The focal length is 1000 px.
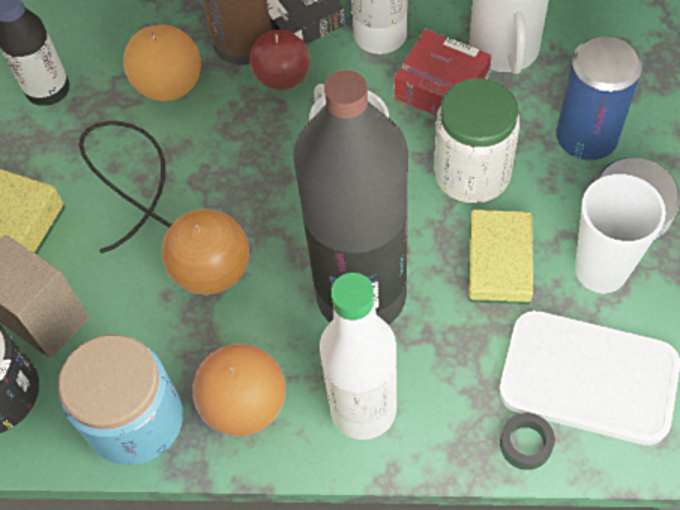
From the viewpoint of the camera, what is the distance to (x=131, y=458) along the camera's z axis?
878 mm

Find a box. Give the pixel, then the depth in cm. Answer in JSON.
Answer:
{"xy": [27, 296], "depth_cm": 88.3}

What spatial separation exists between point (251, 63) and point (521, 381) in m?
0.441

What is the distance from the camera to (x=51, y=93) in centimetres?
109.1

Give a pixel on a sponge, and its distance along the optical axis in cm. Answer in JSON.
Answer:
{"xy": [500, 257], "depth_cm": 95.5}

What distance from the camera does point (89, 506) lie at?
5.777ft

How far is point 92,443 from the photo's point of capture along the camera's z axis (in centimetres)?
85.9

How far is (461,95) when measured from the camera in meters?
0.947

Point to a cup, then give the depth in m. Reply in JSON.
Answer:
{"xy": [617, 219], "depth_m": 0.937}

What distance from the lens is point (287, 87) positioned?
107.5 cm

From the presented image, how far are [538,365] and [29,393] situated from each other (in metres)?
0.462

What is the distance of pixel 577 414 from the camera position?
0.895m

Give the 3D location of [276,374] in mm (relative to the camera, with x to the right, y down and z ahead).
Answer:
(-54, 104, 874)

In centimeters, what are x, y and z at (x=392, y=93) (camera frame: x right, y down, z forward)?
(5.7, -17.4, 109.0)

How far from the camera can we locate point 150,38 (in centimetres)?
104.8
